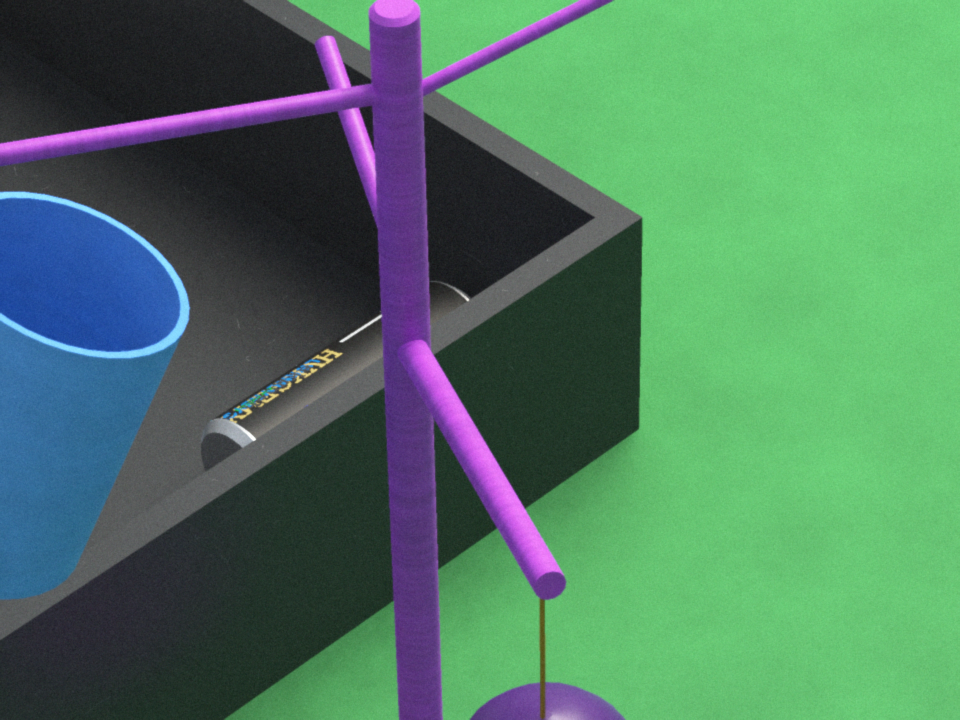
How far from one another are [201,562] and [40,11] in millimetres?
457

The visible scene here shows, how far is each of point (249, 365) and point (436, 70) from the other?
0.23 m

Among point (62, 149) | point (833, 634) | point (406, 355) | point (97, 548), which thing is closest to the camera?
point (62, 149)

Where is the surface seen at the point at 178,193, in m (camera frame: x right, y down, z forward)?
(-0.142, -0.078, 1.795)

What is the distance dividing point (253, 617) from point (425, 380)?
0.930ft

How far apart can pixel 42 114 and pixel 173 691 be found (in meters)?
0.43

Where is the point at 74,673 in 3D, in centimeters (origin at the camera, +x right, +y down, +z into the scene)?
(-15.5, 12.0, 145.6)

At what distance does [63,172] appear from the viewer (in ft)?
5.93

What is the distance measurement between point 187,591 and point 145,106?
401mm

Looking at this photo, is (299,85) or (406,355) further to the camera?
(299,85)

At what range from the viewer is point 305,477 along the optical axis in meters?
1.50

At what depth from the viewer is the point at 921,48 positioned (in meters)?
1.88

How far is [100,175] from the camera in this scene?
5.925 feet

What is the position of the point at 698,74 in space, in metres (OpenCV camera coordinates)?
(0.107, -0.140, 1.863)

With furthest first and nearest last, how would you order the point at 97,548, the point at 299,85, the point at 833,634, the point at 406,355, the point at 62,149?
the point at 299,85 > the point at 833,634 > the point at 97,548 > the point at 406,355 > the point at 62,149

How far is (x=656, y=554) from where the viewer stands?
1612 mm

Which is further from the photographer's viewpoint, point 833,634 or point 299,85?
point 299,85

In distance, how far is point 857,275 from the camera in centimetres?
174.7

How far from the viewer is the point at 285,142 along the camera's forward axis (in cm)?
174.4

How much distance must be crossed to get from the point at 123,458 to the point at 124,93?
0.60m

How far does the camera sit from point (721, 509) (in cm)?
163.2

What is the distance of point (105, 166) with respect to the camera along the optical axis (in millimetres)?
1811

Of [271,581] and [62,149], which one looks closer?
[62,149]
